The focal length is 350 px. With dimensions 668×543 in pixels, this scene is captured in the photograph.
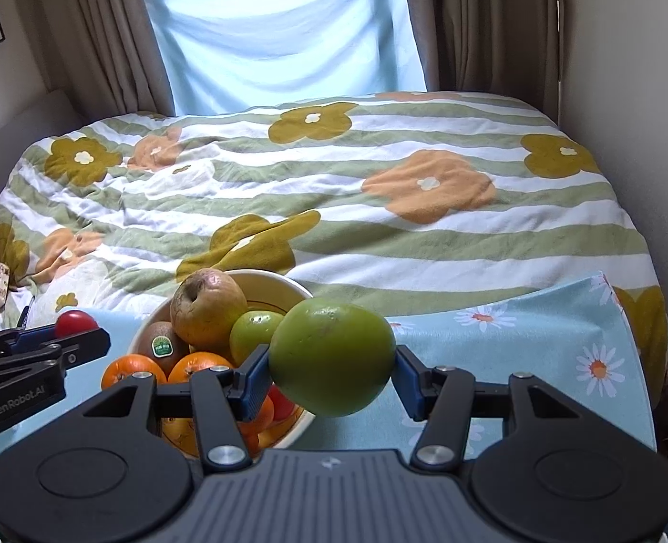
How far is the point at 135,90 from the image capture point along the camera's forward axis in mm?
1263

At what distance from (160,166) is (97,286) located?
0.519m

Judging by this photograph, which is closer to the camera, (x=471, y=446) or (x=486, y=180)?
(x=471, y=446)

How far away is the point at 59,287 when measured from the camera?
0.681 metres

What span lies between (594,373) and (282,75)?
4.879ft

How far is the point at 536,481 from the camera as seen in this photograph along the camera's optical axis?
0.147 feet

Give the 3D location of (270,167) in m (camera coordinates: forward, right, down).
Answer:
(0.881, -0.163, -0.269)

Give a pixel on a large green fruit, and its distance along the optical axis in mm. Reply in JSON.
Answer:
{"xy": [332, 356], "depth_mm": 117}

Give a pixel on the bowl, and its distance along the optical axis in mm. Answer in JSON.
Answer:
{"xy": [278, 289], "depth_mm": 325}

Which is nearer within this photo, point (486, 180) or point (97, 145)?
point (486, 180)

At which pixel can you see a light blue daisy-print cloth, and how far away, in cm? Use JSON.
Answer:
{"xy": [539, 337], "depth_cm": 27.6}

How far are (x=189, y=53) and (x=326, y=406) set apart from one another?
1647 mm

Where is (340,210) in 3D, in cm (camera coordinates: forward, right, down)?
(69.4, 1.3, -11.9)

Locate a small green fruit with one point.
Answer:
[253,335]

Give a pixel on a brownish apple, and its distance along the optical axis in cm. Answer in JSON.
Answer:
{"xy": [208, 308], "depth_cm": 27.6}

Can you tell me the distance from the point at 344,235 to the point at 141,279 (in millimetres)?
435

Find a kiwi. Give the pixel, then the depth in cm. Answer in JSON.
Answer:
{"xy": [160, 340], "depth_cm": 28.6}

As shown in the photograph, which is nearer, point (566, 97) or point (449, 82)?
point (566, 97)

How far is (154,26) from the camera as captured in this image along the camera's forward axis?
113.8 centimetres

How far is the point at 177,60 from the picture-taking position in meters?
1.283

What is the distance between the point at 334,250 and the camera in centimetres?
63.6

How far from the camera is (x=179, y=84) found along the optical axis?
1374 mm

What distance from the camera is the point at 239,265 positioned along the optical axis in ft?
2.099
